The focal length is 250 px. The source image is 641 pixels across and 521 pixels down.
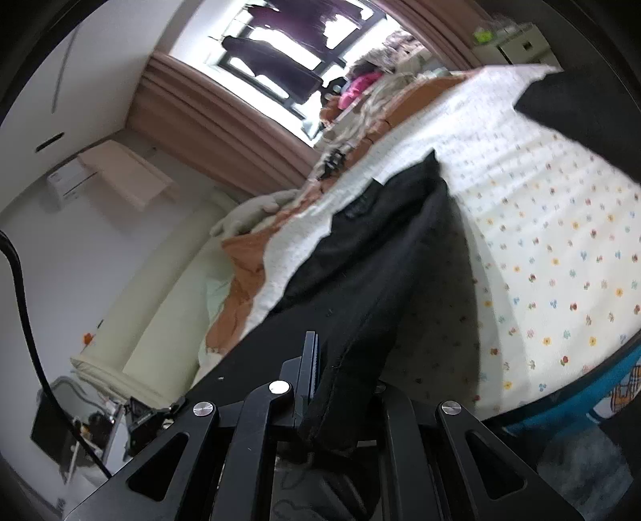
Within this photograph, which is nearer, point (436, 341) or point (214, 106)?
point (436, 341)

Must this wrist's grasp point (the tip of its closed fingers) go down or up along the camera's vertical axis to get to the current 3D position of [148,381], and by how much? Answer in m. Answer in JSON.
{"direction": "down", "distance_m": 0.496}

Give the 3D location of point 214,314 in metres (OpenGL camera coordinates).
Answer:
(-0.607, -0.212, -1.300)

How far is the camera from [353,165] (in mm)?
849

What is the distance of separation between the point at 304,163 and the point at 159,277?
50.50 inches

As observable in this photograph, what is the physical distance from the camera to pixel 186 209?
1.794m

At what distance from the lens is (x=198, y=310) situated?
1325 millimetres

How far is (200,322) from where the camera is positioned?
1287 mm

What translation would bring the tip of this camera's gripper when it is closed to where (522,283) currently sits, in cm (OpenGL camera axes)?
(18.1, 3.0, -4.3)

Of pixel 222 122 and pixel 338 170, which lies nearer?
pixel 338 170

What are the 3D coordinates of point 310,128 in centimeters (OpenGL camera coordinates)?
(-11.9, 146.4, -213.0)

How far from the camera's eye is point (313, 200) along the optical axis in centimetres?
100.6

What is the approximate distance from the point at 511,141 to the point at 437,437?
42.7cm

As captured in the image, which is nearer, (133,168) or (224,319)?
(224,319)

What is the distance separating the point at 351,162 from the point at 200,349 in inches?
45.55

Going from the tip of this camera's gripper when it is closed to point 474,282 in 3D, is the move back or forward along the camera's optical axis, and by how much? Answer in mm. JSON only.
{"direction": "forward", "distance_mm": 98}

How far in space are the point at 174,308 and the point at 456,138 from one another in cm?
151.7

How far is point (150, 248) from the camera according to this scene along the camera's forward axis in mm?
1459

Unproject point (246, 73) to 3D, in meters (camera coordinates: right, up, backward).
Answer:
(-0.812, 2.163, -1.885)

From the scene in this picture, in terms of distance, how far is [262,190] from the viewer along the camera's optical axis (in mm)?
1898

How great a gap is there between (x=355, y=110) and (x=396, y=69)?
43.4 centimetres

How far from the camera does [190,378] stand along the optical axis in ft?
3.570

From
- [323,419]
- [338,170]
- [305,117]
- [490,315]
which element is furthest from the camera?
[305,117]

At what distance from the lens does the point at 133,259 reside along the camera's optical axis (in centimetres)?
132.7

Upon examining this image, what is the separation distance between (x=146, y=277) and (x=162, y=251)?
0.245 meters

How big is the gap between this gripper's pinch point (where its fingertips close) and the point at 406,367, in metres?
0.153

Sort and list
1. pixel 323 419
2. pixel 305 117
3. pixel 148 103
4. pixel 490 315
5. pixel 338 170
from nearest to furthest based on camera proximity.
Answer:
pixel 323 419
pixel 490 315
pixel 338 170
pixel 148 103
pixel 305 117
